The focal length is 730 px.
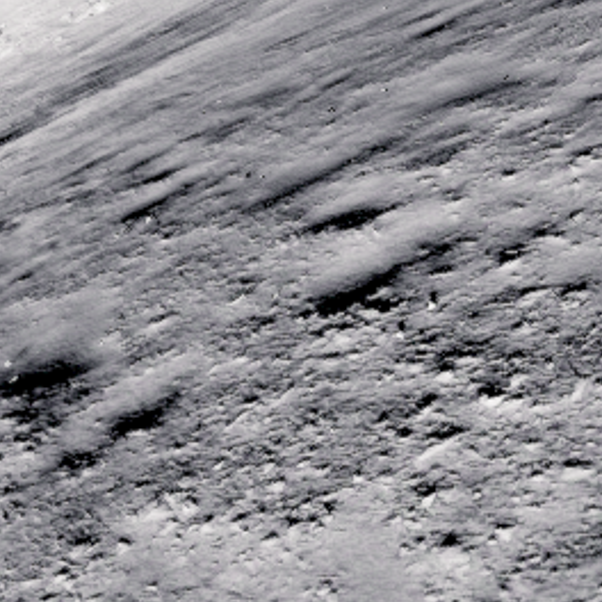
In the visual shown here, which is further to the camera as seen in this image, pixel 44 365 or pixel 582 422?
pixel 44 365

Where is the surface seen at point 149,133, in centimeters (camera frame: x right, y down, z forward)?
(-229, -250, 1115)

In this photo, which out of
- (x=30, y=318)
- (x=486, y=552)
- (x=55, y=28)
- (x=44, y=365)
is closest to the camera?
(x=486, y=552)

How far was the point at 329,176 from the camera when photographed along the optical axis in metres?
5.95

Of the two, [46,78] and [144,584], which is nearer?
[144,584]

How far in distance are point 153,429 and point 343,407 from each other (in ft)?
3.57

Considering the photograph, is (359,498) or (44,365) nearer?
(359,498)

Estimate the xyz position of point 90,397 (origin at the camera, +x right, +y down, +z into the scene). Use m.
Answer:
(-1.27, 0.59, 4.35)

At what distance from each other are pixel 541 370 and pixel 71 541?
7.15 ft

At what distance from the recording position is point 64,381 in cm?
468

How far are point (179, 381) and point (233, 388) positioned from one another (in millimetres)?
445

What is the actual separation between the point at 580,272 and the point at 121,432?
8.06 feet

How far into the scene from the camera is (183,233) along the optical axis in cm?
633

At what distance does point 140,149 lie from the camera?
10.4 metres

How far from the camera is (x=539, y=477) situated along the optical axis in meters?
2.49

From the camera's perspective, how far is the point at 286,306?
4.32m

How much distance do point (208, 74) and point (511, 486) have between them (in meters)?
12.6

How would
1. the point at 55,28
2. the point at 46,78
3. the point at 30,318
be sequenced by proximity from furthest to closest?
the point at 55,28
the point at 46,78
the point at 30,318

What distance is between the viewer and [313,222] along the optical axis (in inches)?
206

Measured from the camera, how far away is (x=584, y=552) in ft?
7.11

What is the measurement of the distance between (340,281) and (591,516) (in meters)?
2.30

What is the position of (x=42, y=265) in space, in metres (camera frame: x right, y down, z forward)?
(-2.65, -0.34, 7.49)

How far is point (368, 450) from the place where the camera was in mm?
2958
